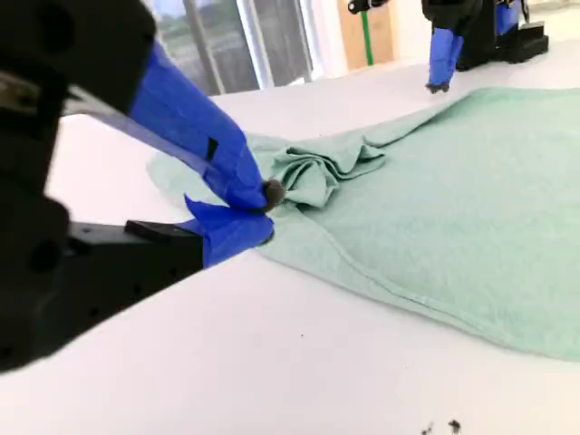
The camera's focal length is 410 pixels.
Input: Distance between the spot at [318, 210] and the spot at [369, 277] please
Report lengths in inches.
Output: My estimate is 3.8 in.
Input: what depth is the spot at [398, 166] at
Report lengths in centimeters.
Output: Estimated at 36.7 cm.
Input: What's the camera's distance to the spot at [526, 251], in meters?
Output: Looks like 0.238 m.
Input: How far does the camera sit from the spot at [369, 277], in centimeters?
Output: Close to 25.3 cm.
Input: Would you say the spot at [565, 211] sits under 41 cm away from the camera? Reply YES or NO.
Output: YES
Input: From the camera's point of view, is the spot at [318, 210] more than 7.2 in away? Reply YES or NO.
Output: YES
